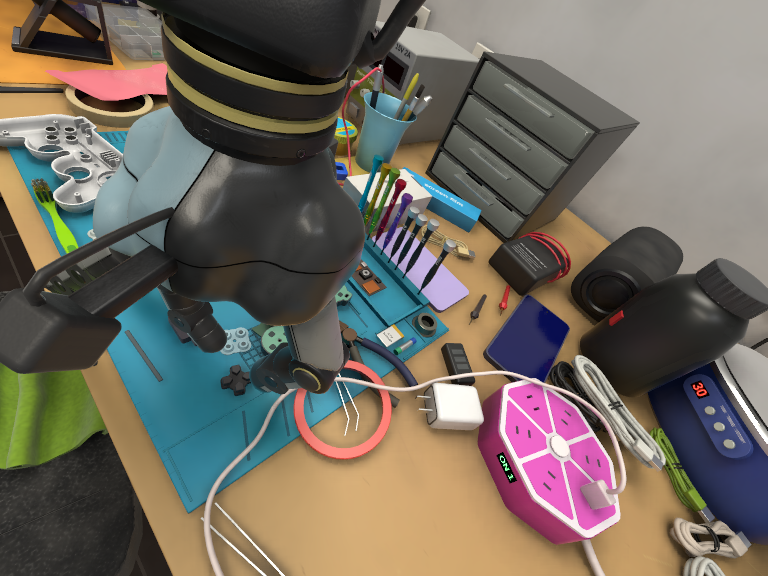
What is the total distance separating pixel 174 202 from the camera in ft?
0.397

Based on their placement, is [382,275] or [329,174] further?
[382,275]

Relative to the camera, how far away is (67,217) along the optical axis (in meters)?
0.350

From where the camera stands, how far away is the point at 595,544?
1.055 feet

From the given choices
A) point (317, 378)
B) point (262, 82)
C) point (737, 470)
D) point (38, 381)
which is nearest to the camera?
point (262, 82)

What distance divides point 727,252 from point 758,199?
3.76 inches

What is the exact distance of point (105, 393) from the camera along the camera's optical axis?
0.269 meters

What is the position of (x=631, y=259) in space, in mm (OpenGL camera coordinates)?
(342, 39, -490)

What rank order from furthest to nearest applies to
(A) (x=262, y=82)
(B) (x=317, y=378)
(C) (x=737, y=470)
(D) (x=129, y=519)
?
(D) (x=129, y=519) → (C) (x=737, y=470) → (B) (x=317, y=378) → (A) (x=262, y=82)

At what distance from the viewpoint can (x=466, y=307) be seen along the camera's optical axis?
46.7 centimetres

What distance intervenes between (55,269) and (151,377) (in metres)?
0.230

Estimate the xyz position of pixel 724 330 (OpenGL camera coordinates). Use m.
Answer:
(0.345, -0.043, -0.360)

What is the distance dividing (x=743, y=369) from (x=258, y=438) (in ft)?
1.687

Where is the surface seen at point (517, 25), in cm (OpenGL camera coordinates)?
(27.9, 54.9, -74.2)

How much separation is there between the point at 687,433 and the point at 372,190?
480 mm

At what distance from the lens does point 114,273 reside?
11.6 centimetres

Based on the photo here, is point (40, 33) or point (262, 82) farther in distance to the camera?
point (40, 33)

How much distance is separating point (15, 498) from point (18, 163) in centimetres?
38.2

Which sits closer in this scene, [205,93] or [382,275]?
[205,93]

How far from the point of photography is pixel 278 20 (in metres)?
0.089

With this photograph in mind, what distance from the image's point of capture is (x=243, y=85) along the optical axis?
0.103 metres

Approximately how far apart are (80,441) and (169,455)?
0.322 m

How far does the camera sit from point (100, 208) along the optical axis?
0.469 ft
